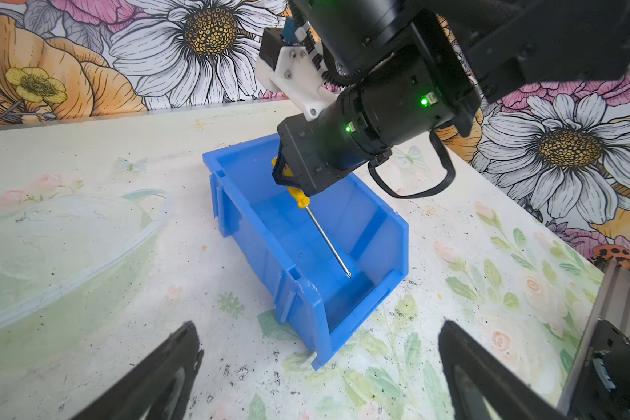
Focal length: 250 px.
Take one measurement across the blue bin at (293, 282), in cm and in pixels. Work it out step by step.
Real size ~ 24.8 cm
Opposite edges: (242, 143), (372, 311)
Size in pixels = sqrt((372 - 242)**2 + (311 - 143)**2) = 212 px
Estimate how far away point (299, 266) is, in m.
0.349
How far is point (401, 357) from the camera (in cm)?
30.3
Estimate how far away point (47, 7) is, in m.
0.351
